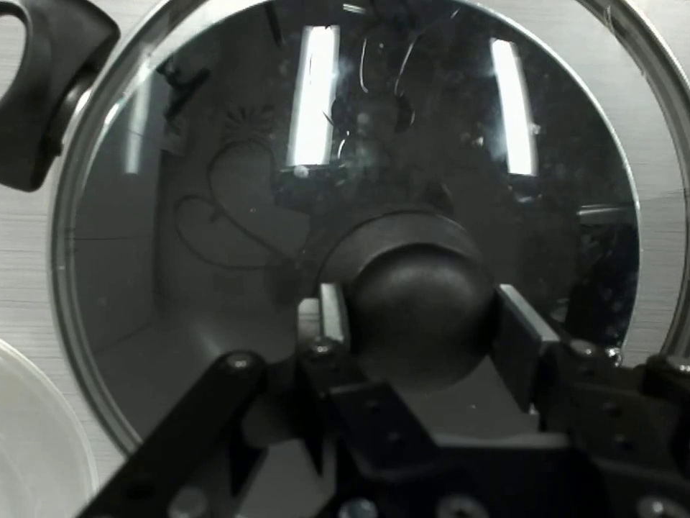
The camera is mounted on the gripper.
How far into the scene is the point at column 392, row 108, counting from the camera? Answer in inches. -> Roughly 7.5 in from the viewpoint.
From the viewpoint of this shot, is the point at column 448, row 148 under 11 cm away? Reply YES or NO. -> NO.
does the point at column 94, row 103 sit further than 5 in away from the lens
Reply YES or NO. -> YES.
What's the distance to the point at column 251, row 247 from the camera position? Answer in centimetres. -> I'd estimate 19.4 cm.
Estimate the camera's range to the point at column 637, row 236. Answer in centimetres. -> 21.1 cm.
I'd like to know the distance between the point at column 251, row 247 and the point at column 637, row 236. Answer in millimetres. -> 149 mm or so.
